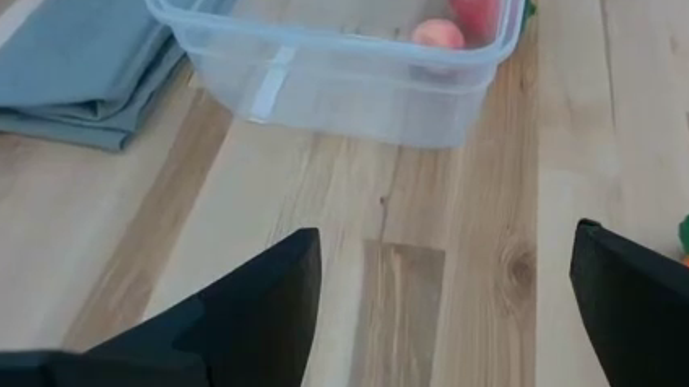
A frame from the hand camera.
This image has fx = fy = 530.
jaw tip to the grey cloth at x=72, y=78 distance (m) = 0.274
